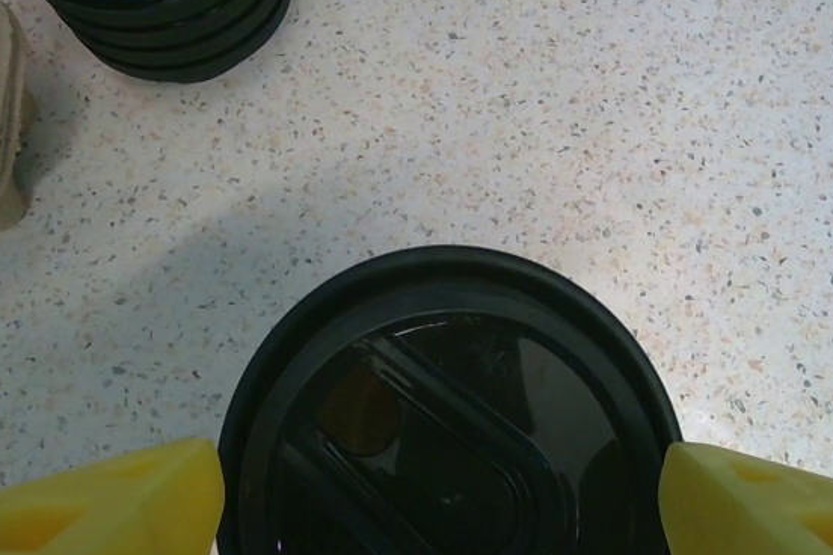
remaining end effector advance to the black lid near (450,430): 0.011 meters
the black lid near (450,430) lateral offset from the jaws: right 0.002 meters
